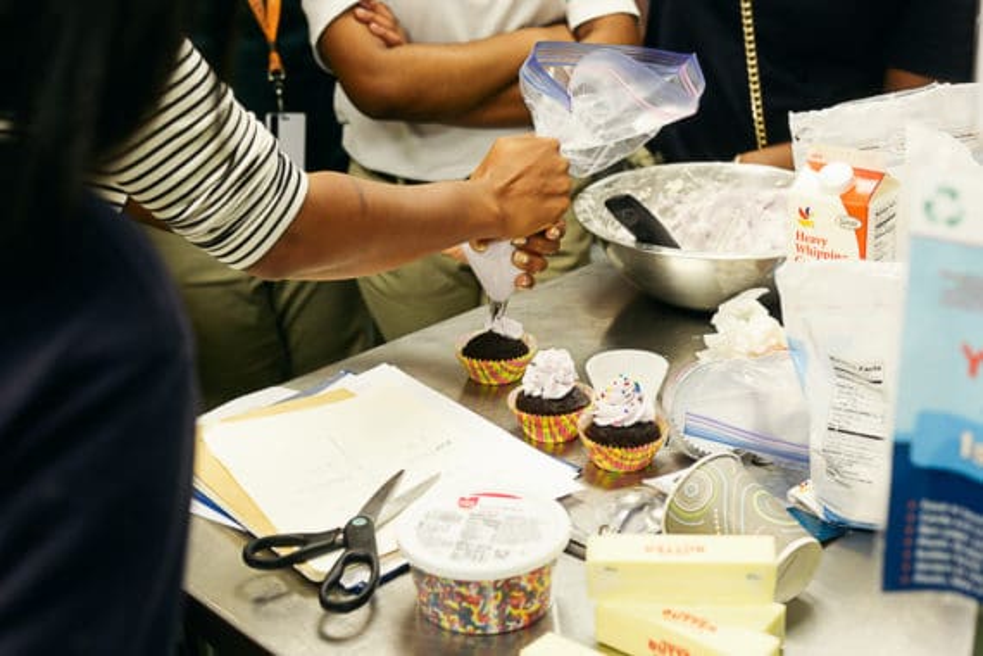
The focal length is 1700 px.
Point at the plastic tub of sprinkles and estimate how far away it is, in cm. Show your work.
Position in the image: (483, 560)
Opposite edges: (411, 568), (564, 548)
Apparent span = √((564 - 411)² + (568 - 548)²) = 154 px
Actual span ≈ 10.6 cm
Distance from the camera = focal length · actual span / apparent span = 1700 · 10.6 / 154 = 117.0 cm
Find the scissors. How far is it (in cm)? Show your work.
Position in the image: (340, 539)
Opposite edges: (257, 568), (437, 477)
Apparent span = √((437 - 257)² + (568 - 477)²) = 202 px
Actual span ≈ 14.6 cm
Distance from the camera = focal length · actual span / apparent span = 1700 · 14.6 / 202 = 122.9 cm
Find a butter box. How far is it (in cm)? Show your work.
Position in the image: (682, 568)
Opposite edges: (587, 567), (775, 570)
Apparent span = √((775 - 587)² + (570 - 567)²) = 188 px
Actual span ≈ 12.4 cm
Distance from the camera = focal length · actual span / apparent span = 1700 · 12.4 / 188 = 112.1 cm
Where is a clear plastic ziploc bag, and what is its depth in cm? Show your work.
Position in the image: (606, 97)
Opposite edges: (526, 104), (702, 90)
Apparent span = √((702 - 526)² + (104 - 90)²) = 177 px
Actual span ≈ 16.4 cm
Distance from the camera = focal length · actual span / apparent span = 1700 · 16.4 / 177 = 157.5 cm
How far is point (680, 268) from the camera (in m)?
1.563
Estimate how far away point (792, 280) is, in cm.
118.7
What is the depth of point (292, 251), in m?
1.467
